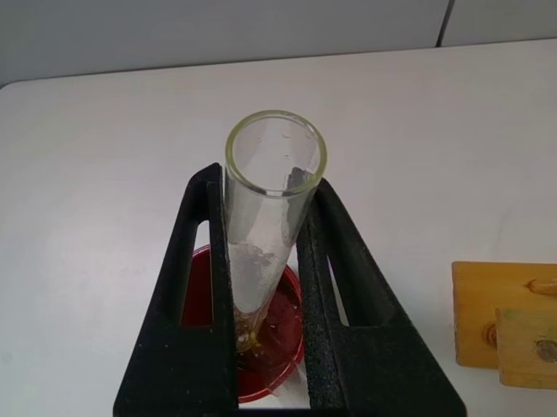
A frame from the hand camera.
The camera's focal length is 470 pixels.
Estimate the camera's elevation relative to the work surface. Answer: 33.8cm.
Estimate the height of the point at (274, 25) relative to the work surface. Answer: 4.8cm.
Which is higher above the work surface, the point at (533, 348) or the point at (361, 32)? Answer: The point at (533, 348).
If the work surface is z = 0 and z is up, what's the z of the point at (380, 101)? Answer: 0.0cm.
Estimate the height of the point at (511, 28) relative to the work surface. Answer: 1.8cm.
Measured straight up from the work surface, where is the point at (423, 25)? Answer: 3.0cm.
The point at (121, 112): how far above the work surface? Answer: 0.0cm.
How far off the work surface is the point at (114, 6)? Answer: 9.0cm.
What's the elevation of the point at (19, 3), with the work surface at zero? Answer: 10.7cm.
